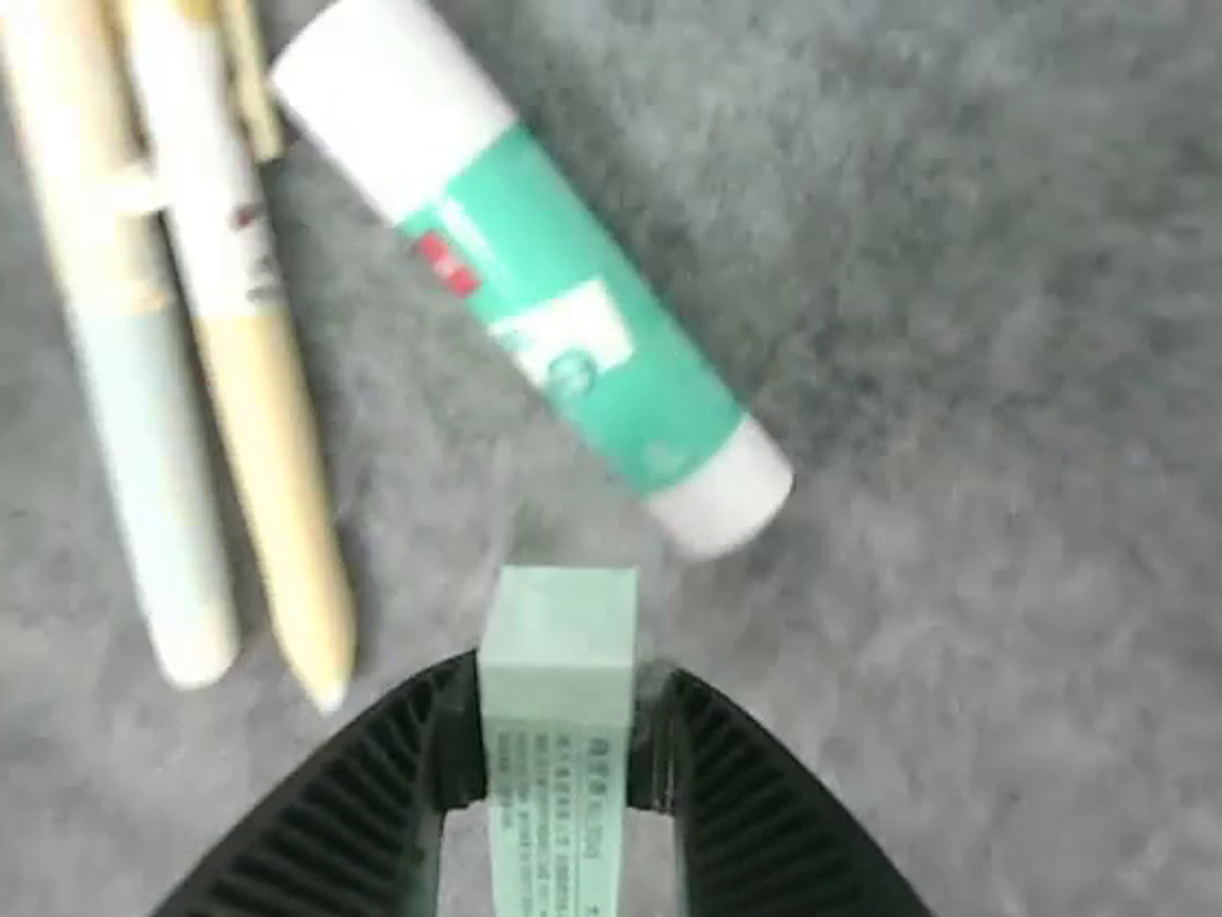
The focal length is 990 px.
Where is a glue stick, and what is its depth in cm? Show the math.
Location: (540, 297)
Edges: (484, 322), (598, 220)
Size in pixels = sqrt((598 - 484)^2 + (322 - 220)^2) = 153 px
Real size: about 2.0 cm
Distance from the camera = focal length * real size / size in pixels = 990 * 2.0 / 153 = 12.9 cm
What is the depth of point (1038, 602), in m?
0.16
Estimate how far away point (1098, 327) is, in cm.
14.1
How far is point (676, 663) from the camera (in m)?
0.17
